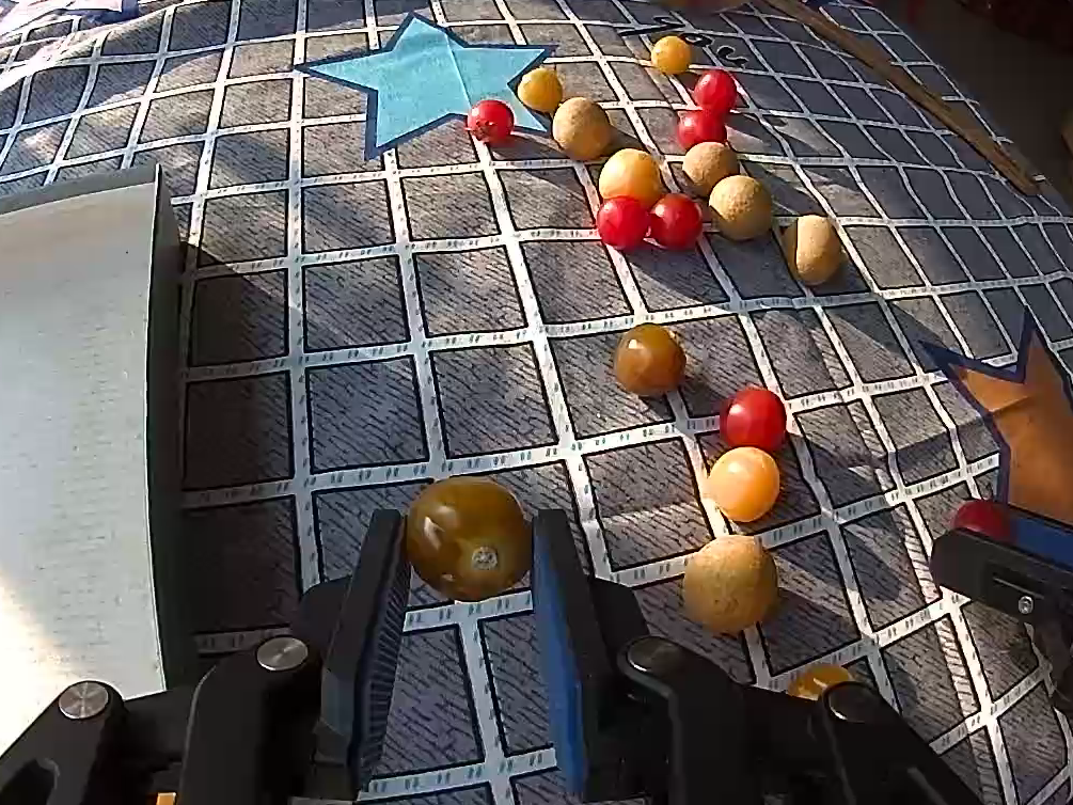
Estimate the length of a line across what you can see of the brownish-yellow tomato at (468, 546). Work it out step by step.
Real size ≈ 2.2 cm
Opposite edges: (468, 477), (468, 600)
Apparent size = 600 - 477 = 123 px
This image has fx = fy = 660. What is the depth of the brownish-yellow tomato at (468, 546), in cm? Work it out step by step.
Depth = focal length * real size / apparent size = 660 * 2.2 / 123 = 11.8 cm
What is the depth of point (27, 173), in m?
0.250
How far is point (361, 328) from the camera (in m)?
0.213
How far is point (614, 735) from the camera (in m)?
0.072
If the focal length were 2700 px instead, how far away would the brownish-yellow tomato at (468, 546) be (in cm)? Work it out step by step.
Depth = focal length * real size / apparent size = 2700 * 2.2 / 123 = 48.3 cm
